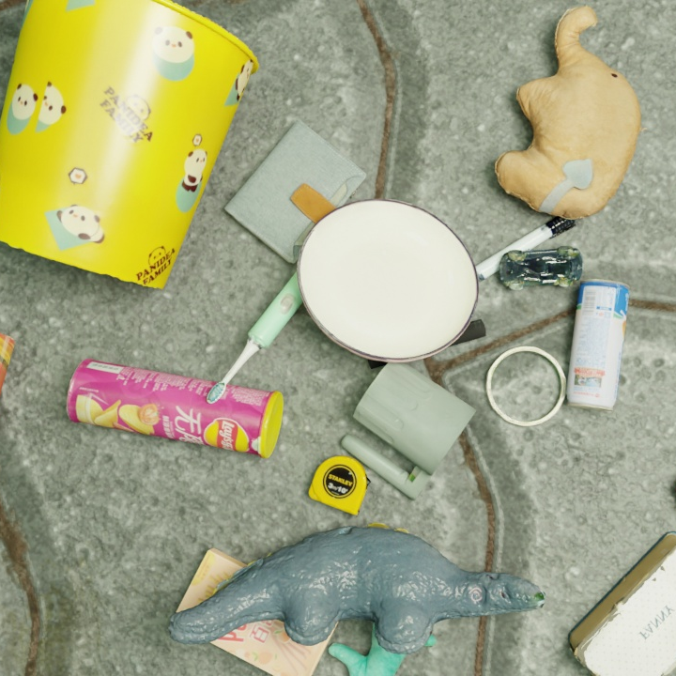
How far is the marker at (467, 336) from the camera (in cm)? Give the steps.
Opposite edges: (368, 365), (485, 326)
Physical size across the view ≈ 13.3 cm
Size in the image = √((485 - 368)² + (365 - 326)²) = 123 px
Focal length ≈ 860 px
Distance from the camera = focal length · physical size / size in the image = 860 · 13.3 / 123 = 93.0 cm
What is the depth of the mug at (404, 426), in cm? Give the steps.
Opposite edges: (434, 382), (373, 471)
Physical size across the view ≈ 11.3 cm
Size in the image = √((434 - 373)² + (471 - 382)²) = 108 px
Distance from the camera = focal length · physical size / size in the image = 860 · 11.3 / 108 = 90.0 cm
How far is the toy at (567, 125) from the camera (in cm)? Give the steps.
Opposite edges: (593, 9), (534, 210)
Physical size across the view ≈ 22.5 cm
Size in the image = √((593 - 534)² + (210 - 9)²) = 209 px
Distance from the camera = focal length · physical size / size in the image = 860 · 22.5 / 209 = 92.6 cm
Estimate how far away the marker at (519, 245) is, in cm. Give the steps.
Opposite edges: (476, 274), (569, 219)
Physical size across the view ≈ 11.8 cm
Size in the image = √((569 - 476)² + (274 - 219)²) = 108 px
Distance from the camera = focal length · physical size / size in the image = 860 · 11.8 / 108 = 94.0 cm
